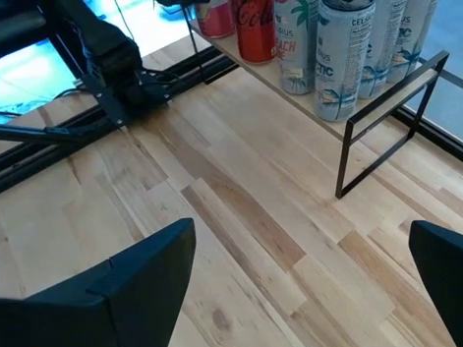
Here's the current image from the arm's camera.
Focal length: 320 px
Input: Need to know: does aligning with the red can at (x=247, y=21) require a leftward move of the jaws?
Output: yes
Input: how much further does the gripper need to advance to be level with the canned beverage at (x=292, y=55)
Output: 34.2 centimetres
Input: depth of the red can at (x=247, y=21)
Output: 44.7 centimetres
Input: aim check on the canned beverage at (x=292, y=55), tolerance 3 centimetres
Output: no
